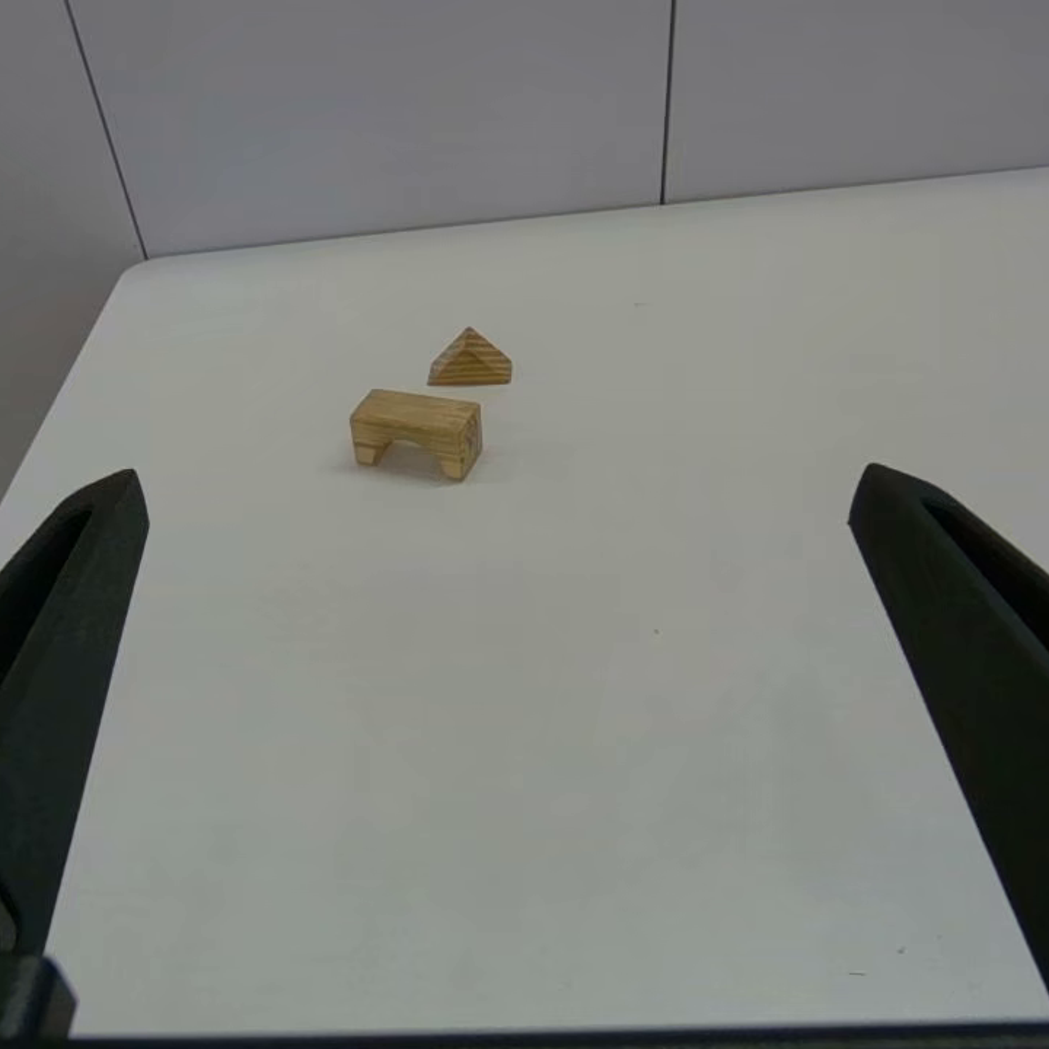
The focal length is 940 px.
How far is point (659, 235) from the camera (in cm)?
66.2
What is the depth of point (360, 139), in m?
0.68
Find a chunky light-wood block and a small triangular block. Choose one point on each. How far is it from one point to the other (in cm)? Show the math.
Chunky light-wood block: at (394, 417), depth ≈ 47.0 cm
Small triangular block: at (471, 366), depth ≈ 54.3 cm
Offset across the image ≈ 5.6 cm
Depth offset = 54.3 − 47.0 = 7.3 cm
Total distance = √(offset across the image² + depth offset²) = √(5.6² + 7.3²) = 9.2 cm
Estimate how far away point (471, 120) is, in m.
0.67
